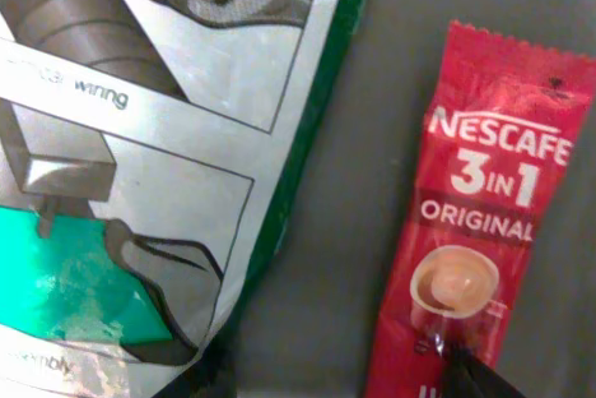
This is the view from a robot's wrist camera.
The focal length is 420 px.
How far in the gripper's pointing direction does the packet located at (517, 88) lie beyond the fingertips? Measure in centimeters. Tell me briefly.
0.7 cm from the fingertips.

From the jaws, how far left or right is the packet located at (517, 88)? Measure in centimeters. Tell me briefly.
3.4 cm right or so.

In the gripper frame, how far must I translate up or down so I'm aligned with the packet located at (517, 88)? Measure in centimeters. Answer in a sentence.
You need 6.1 cm up.

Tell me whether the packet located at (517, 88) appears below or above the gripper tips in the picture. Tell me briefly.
The packet located at (517, 88) appears above the gripper tips in the picture.

